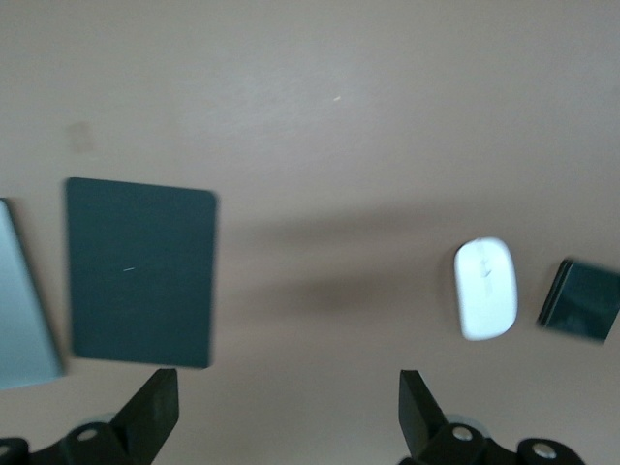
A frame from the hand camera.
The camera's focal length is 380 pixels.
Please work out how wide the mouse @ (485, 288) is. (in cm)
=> 6.5
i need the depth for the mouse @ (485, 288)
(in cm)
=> 39.6
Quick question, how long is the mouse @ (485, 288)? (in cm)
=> 11.4
